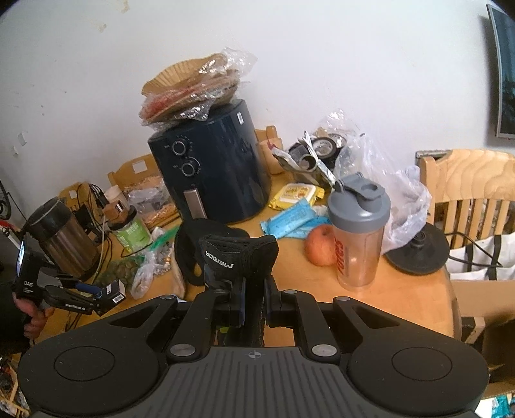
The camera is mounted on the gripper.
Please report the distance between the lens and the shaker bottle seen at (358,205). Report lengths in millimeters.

Roughly 275 mm.

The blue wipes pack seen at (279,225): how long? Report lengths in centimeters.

Probably 11.6 cm.

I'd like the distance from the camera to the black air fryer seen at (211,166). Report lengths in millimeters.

502 mm.

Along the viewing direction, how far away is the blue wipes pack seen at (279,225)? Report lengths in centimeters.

51.6 cm or so.

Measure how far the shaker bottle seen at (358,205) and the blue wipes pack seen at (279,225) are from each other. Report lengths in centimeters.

Estimated: 25.3 cm.

